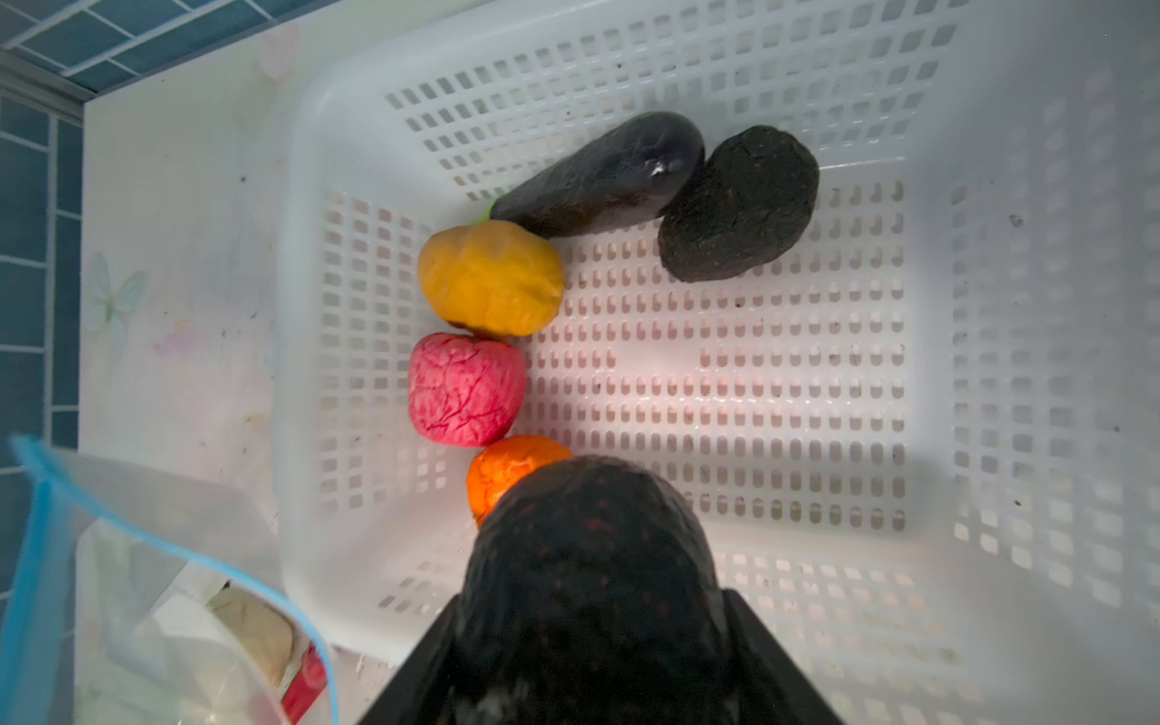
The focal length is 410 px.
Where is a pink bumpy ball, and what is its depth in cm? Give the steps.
Position in the image: (464, 388)
Opposite edges: (409, 384), (523, 399)
Span in pixels = √((523 - 409)² + (399 - 384)²) = 115 px
Actual span ≈ 6.4 cm
Depth = focal length × actual span / span in pixels = 410 × 6.4 / 115 = 22.8 cm
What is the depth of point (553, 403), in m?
0.272
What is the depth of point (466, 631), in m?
0.073
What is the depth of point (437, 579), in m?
0.219
